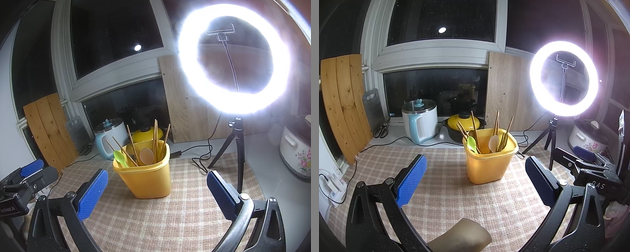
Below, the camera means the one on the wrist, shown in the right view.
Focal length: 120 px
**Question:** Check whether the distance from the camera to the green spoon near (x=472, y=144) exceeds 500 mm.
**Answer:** No

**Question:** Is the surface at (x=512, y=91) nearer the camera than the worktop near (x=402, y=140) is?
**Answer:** No

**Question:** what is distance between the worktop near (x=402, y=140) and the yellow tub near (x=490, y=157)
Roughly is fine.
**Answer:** 44 cm

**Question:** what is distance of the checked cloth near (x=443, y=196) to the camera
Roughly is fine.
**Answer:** 29 cm

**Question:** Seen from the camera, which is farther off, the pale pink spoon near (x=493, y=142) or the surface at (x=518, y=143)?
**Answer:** The surface at (x=518, y=143)

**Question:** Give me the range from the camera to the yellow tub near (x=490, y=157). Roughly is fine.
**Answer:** 27 cm

